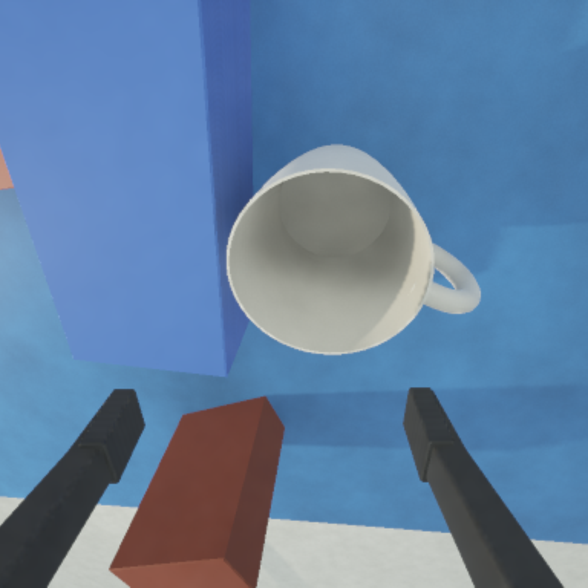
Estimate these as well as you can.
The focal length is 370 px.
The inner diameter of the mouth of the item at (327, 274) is 7.2 cm.
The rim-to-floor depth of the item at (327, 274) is 7.9 cm.
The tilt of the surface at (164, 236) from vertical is 90°.
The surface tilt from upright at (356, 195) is 90°.
